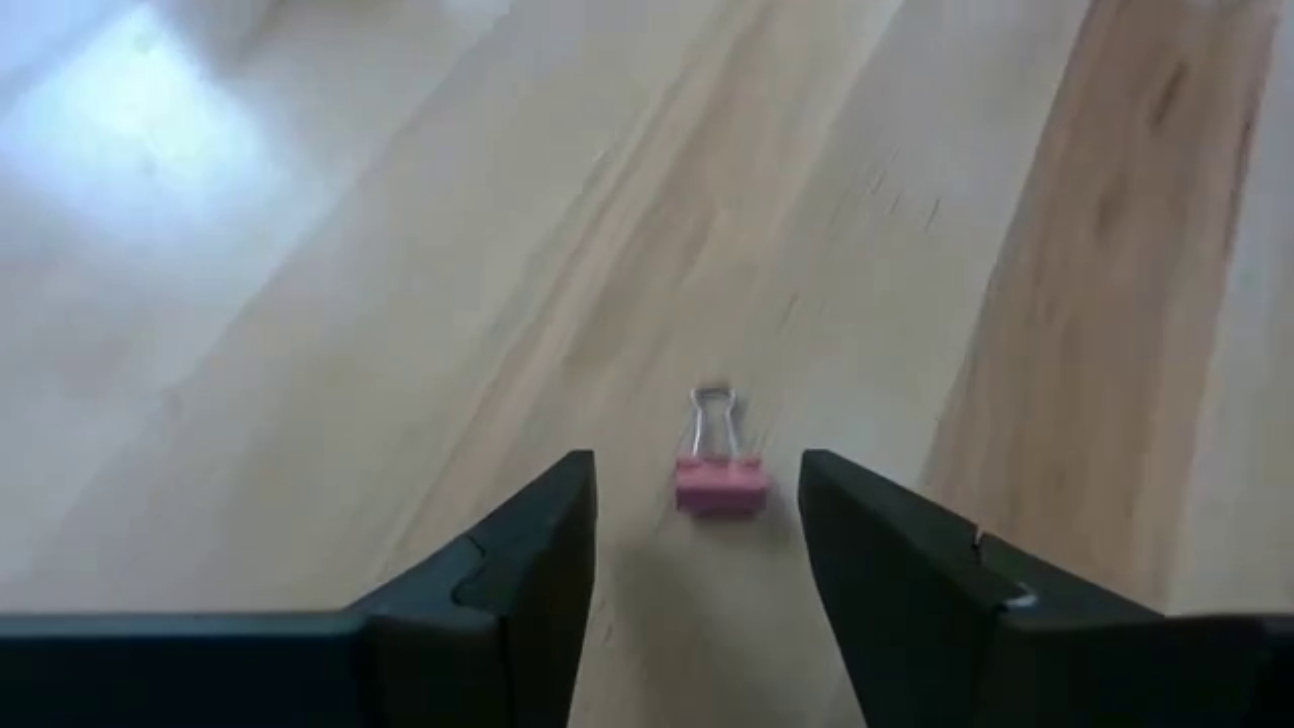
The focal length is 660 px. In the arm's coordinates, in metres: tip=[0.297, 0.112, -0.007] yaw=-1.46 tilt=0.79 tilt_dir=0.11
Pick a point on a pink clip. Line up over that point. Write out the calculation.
Pink clip: pixel (718, 478)
Spot straight below the gripper: (708, 496)
Gap right in the picture ≈ 0.002 m
Gap up in the picture ≈ 0.003 m
Picture right, in the arm's axes = (cos(yaw), sin(yaw)) = (cos(-1.46), sin(-1.46)) = (0.111, -0.994)
Picture up, in the arm's axes = (-sin(yaw), cos(yaw)) = (0.994, 0.111)
Move = gap right × picture right + gap up × picture up = 0.002 × (0.111, -0.994) + 0.003 × (0.994, 0.111) = (0.003, -0.002) m
New position = tip + move = (0.297, 0.112) + (0.003, -0.002) = (0.300, 0.110) m
Length of the move = √(0.003² + (-0.002)²) = 0.004 m
Lined up before moving (within 0.02 m)? 0.004 < 0.02, so yes
